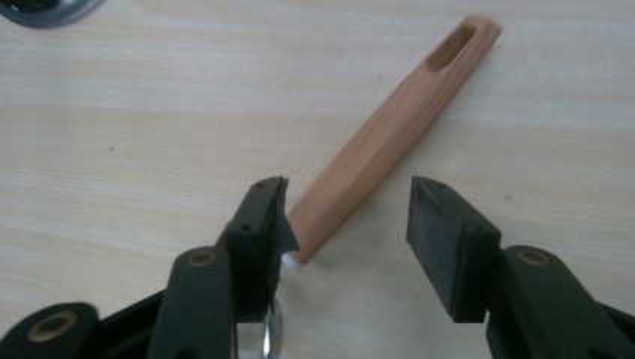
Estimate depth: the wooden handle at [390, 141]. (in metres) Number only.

0.137

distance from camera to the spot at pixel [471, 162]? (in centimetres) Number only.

14.2

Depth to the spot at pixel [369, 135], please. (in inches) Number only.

5.6

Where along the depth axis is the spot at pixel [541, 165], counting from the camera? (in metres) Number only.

0.135

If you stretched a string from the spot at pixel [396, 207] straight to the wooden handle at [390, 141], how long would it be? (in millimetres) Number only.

34

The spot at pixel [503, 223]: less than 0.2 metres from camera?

yes

